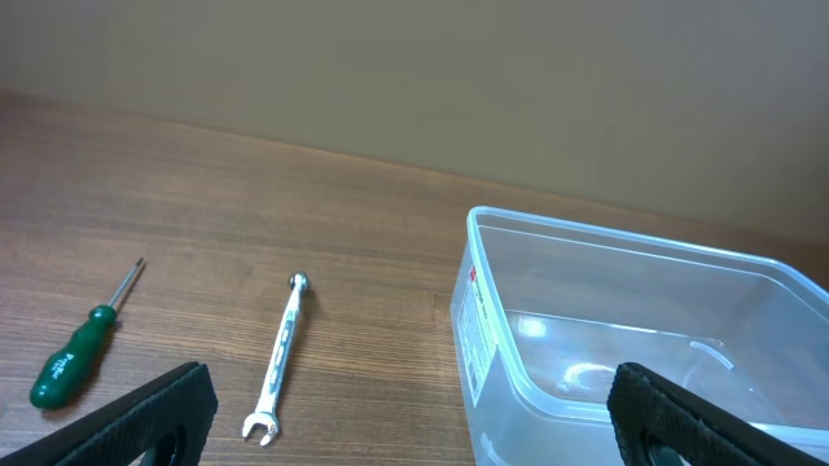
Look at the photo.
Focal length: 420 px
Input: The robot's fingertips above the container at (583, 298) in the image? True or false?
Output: false
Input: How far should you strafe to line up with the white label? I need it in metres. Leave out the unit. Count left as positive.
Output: -0.039
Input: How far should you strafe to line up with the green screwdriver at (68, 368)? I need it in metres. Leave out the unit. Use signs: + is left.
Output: 0.200
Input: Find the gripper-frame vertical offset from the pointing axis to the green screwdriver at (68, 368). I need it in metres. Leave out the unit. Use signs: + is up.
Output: -0.103
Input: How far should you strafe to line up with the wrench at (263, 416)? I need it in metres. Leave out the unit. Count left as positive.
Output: 0.089
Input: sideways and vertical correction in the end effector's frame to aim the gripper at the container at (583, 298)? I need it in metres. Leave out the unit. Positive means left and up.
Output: (-0.152, -0.148)
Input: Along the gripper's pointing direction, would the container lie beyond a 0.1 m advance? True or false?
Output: true
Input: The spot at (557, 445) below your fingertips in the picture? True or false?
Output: true
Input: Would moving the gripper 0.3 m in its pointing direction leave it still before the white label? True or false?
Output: false
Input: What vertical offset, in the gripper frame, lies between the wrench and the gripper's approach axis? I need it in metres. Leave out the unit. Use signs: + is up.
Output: -0.133
